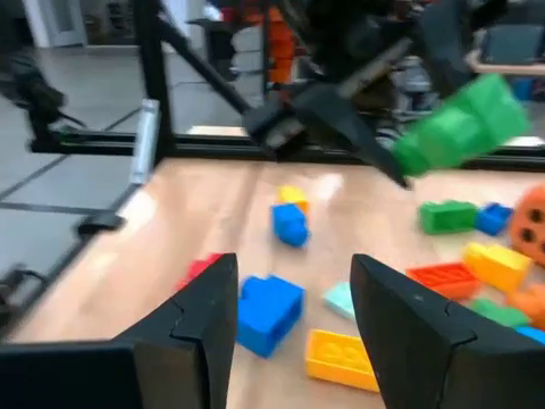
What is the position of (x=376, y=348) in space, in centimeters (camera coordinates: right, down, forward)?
(2.5, 3.4, 8.8)

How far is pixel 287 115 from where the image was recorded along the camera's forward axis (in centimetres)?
24.5

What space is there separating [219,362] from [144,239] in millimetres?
408

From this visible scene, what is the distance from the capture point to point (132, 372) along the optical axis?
0.120 ft

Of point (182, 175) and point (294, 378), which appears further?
point (182, 175)

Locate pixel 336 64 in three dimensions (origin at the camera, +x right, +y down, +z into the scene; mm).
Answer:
(41, -90, 235)

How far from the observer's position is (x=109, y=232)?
1.541 ft

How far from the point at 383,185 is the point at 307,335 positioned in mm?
327

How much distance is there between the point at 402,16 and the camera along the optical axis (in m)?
0.22

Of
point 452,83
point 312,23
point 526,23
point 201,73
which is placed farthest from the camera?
point 526,23

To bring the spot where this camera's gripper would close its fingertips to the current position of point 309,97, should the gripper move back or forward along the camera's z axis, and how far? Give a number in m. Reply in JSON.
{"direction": "forward", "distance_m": 0.115}

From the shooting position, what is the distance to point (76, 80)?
4334 mm

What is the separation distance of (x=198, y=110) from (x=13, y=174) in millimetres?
1534

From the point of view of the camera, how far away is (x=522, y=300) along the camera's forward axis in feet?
1.09

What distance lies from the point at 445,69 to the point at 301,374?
0.24 m

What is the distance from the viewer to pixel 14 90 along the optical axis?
0.63 m

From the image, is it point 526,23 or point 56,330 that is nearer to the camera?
point 56,330

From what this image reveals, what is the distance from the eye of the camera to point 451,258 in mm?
426

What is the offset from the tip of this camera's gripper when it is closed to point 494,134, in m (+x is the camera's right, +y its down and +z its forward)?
(0.092, -0.051, 0.058)

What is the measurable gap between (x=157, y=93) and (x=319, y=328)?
0.48m

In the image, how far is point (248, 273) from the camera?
0.40 meters

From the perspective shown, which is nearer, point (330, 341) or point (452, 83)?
point (452, 83)

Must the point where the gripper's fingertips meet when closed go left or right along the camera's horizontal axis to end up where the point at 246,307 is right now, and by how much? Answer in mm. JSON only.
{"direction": "left", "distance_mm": 30}

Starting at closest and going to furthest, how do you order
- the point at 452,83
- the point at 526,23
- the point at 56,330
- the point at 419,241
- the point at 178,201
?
the point at 452,83, the point at 56,330, the point at 419,241, the point at 178,201, the point at 526,23

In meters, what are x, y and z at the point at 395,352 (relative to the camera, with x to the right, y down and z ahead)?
(0.026, 0.032, 0.078)

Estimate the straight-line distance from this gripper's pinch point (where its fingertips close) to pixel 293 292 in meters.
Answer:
0.23

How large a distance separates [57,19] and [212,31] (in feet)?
9.42
